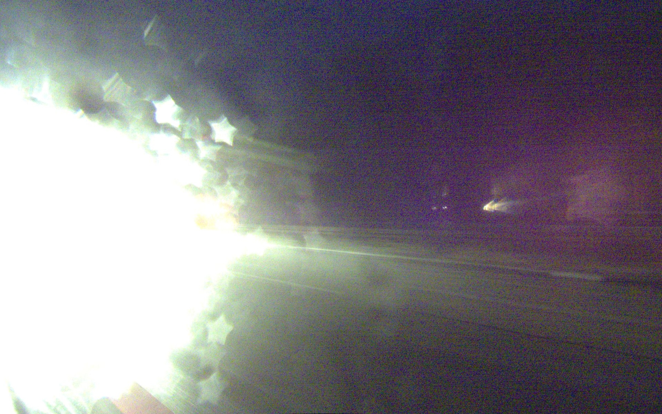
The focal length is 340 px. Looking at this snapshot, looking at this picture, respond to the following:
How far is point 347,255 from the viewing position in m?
11.2

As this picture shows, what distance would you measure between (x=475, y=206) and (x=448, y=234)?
70.8 feet

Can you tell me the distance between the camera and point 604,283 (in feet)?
23.2

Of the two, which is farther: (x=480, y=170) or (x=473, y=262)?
(x=480, y=170)

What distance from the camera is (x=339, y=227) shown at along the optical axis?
40.9 feet

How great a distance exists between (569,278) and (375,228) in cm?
547

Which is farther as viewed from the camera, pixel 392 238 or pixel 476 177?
pixel 476 177

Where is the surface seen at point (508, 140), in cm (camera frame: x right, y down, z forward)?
(1807, -628, 3404)

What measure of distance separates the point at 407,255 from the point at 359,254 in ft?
5.49

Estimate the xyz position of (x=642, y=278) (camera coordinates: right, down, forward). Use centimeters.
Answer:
(619, 138, 673)

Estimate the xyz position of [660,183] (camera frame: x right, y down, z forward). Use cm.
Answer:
(2324, -149, 2388)

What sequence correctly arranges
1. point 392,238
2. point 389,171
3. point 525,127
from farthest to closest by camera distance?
1. point 389,171
2. point 525,127
3. point 392,238

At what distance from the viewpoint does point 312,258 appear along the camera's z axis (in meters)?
10.4

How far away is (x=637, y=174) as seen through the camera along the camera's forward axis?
2587cm

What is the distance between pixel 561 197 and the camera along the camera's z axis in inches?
1029

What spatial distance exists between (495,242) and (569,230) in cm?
170

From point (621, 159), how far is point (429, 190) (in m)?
15.7

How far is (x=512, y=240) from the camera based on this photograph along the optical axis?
8798mm

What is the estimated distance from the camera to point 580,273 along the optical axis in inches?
291

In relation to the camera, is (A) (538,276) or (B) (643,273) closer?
(B) (643,273)

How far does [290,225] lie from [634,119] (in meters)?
32.2

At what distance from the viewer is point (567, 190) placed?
26030 millimetres

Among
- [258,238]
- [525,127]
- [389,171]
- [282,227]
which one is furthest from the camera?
[389,171]
